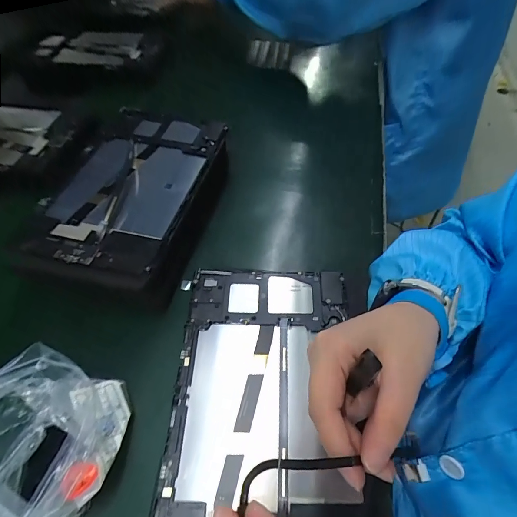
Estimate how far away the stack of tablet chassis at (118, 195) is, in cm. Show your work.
Edges: (168, 115), (86, 283)
True span ≈ 21.0 cm
Span in pixels = √((168 - 86)² + (283 - 115)²) = 187 px
Focal length ≈ 340 px
Depth = focal length × true span / span in pixels = 340 × 21.0 / 187 = 38.2 cm
